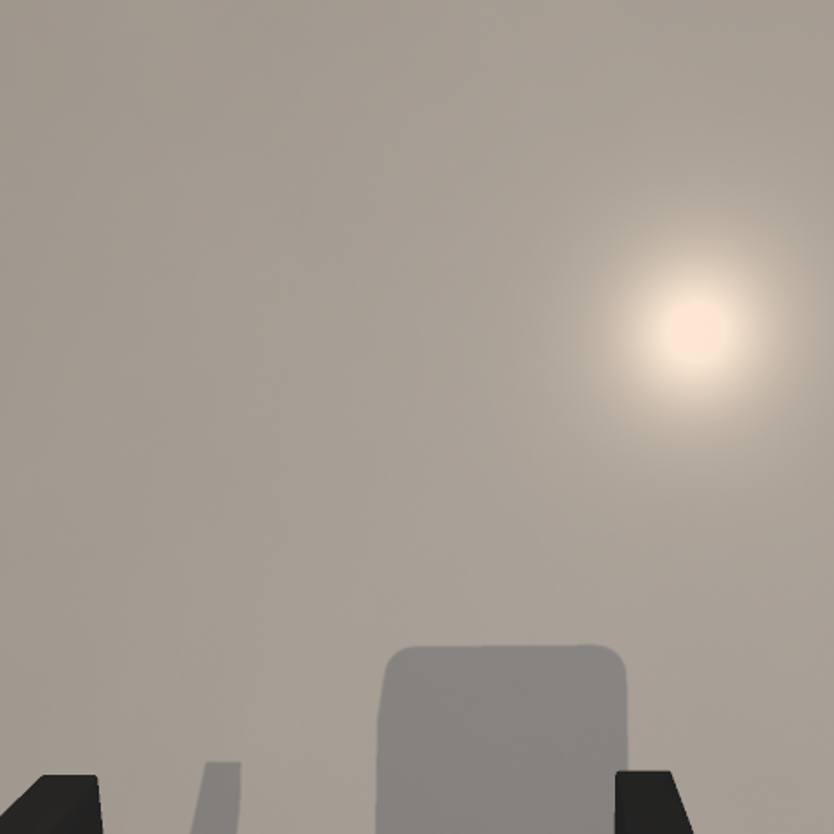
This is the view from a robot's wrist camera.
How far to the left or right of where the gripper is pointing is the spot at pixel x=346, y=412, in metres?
Left by 0.016 m
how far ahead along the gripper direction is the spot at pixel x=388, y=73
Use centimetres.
9.6 cm
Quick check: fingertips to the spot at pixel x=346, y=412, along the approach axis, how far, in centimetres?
7.4 cm
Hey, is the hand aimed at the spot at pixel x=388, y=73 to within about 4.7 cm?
No
